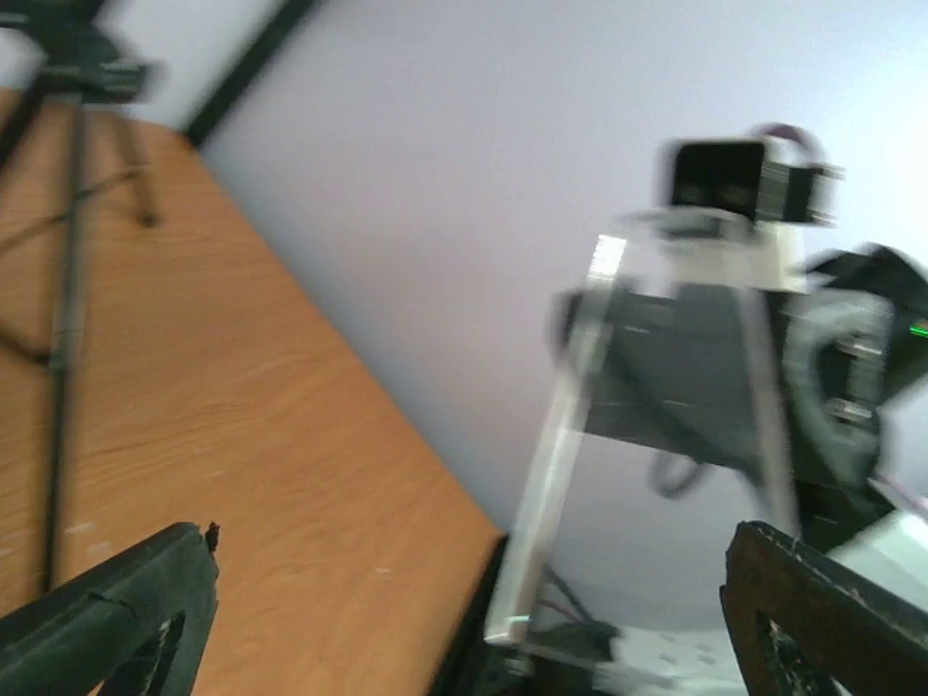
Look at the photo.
<question>Q: Based on the wrist camera image, which vertical direction must the end effector shift to point directly at the black tripod music stand located at x=84, y=71? Reply in plain English.</question>
<answer>Go up to aim at the black tripod music stand located at x=84, y=71.</answer>
<question>Figure out whether the black tripod music stand located at x=84, y=71 lies left or right of the hand. Reply in plain English.</question>
<answer>Hmm, left.</answer>
<question>What is the forward (approach-axis) distance from the jaw tips to the black tripod music stand located at x=84, y=71 in m? Reply in plain English.</question>
<answer>0.235 metres more.</answer>
